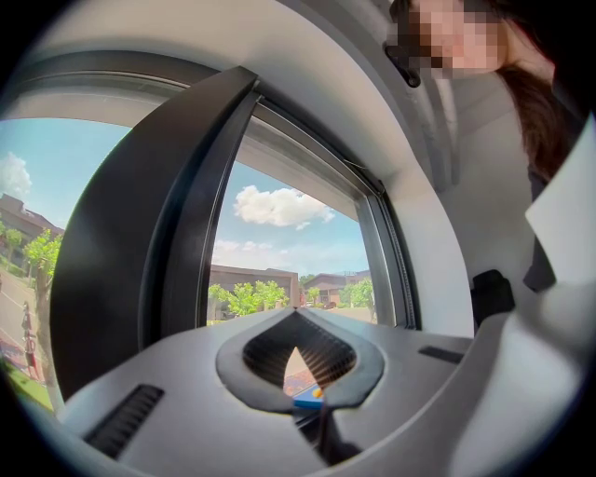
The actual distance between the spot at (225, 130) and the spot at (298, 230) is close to 15.4 in.
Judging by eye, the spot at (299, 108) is 16.5 in from the camera.
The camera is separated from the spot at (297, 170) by 21.8 in.
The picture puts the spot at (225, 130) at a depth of 6.9 in.
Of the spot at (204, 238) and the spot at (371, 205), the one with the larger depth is the spot at (371, 205).
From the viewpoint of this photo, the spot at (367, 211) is 31.0 in away.
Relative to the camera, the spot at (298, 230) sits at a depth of 20.4 in.
